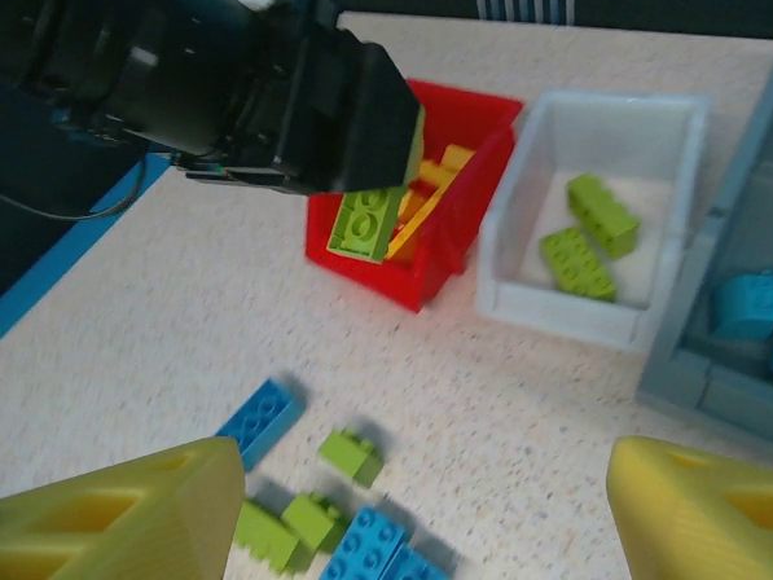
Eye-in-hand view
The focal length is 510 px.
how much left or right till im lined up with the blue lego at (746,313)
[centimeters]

Right by 19.8 centimeters

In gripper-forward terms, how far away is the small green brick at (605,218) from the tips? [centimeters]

28.0 centimeters

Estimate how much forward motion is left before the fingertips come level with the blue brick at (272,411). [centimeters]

21.5 centimeters

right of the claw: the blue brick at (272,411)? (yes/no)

No

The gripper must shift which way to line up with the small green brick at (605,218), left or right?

Right

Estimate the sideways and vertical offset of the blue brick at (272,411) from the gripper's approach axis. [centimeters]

Left by 10.6 centimeters and down by 17.8 centimeters

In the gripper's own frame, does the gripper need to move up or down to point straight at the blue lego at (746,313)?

Down

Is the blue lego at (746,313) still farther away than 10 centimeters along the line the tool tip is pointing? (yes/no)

Yes

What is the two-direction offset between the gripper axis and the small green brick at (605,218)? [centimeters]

Right by 13.4 centimeters and down by 5.3 centimeters

